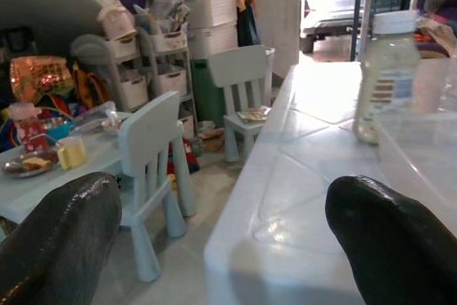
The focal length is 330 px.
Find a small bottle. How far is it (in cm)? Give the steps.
Pixel: (391, 61)
Opposite edges: (375, 143), (400, 12)
Span in the image = sqrt((400 - 375)**2 + (143 - 12)**2) = 133 px
Real span ~ 13.6 cm
Depth = focal length * real span / span in the image = 330 * 13.6 / 133 = 33.7 cm
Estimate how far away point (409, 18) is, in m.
0.329
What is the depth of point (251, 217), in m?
0.286
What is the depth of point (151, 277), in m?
1.184
